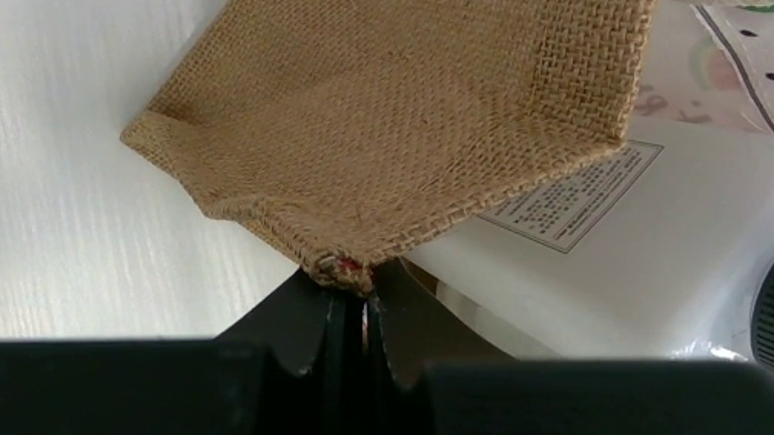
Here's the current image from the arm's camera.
The lateral shift required before the jaws line up with the bag at 427,56 is 1.9 centimetres to the right.
The side of the gripper that the small printed label at 553,214 is on is the right.
Along the gripper's pointing direction, the bag at 427,56 lies ahead of the fingertips by 4.7 centimetres.
For alignment with the white bottle at 642,255, the direction of travel is right.
In this image, the depth of the white bottle at 642,255 is roughly 15.1 centimetres.
